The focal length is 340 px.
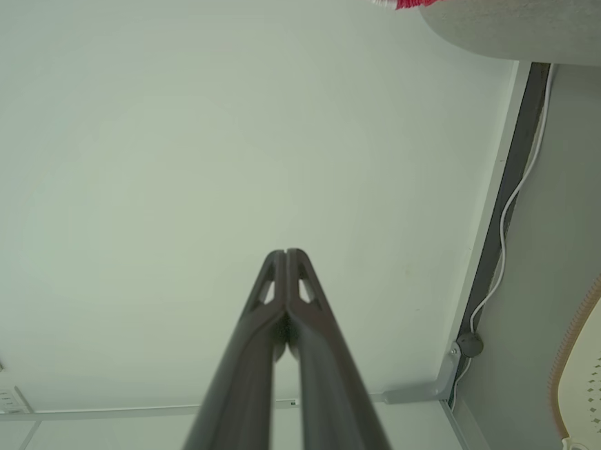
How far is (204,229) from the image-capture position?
659 millimetres

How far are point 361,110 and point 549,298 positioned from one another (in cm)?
46.4

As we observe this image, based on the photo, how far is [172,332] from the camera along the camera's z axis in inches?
30.14

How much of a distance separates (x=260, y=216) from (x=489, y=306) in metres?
0.554

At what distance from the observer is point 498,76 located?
59.1 cm

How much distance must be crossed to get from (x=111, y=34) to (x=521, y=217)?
775mm

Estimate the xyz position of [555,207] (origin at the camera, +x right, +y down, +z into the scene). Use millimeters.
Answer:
(427, -30, 593)

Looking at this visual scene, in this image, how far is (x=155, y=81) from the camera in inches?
20.81

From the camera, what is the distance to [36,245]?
2.068ft

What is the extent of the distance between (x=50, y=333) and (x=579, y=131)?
43.04 inches

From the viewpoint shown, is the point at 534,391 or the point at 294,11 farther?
the point at 534,391

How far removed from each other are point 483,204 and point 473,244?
0.090m

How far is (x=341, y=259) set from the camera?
2.388 ft

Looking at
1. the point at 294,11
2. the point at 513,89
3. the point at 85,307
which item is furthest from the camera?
the point at 85,307

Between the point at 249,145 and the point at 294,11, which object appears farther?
the point at 249,145

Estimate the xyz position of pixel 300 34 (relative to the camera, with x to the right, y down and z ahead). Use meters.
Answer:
(0.000, -0.293, 0.527)

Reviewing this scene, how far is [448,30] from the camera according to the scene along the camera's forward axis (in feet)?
1.107

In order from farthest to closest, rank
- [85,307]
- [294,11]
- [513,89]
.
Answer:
[85,307], [513,89], [294,11]

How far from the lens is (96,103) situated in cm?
53.1

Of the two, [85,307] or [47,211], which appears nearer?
[47,211]

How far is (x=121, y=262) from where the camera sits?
67.0 cm

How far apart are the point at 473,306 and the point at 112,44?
0.885 m

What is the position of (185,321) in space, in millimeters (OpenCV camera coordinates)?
(-262, 221, 755)
